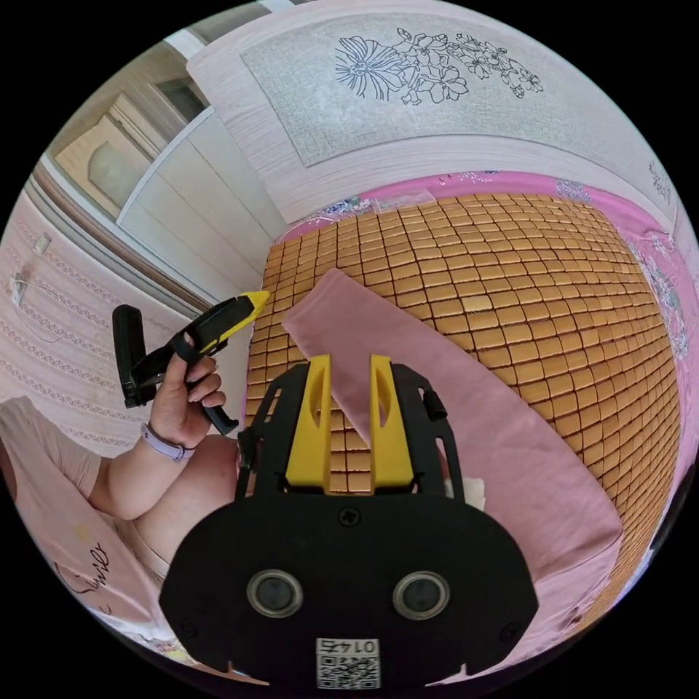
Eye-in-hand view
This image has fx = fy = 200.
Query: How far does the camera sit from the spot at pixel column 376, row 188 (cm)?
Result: About 36.5 centimetres
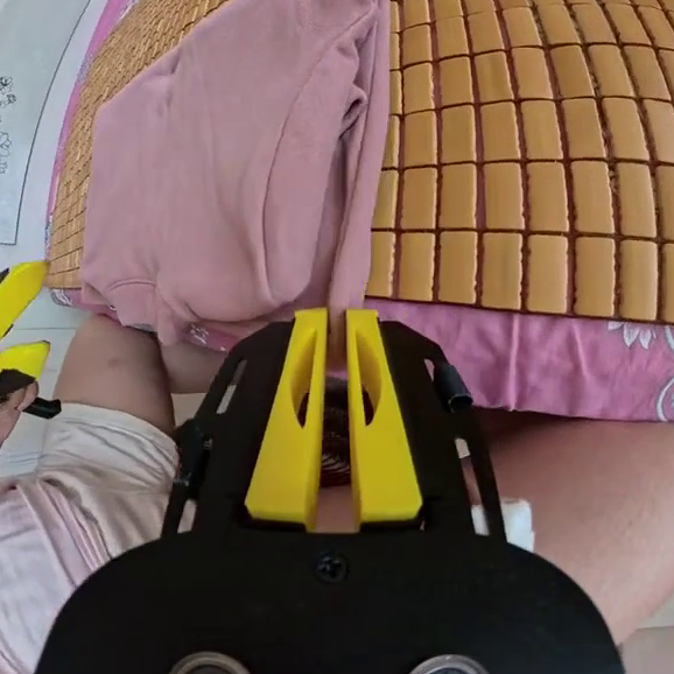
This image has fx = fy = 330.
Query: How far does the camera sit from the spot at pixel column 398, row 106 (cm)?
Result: About 15.7 centimetres
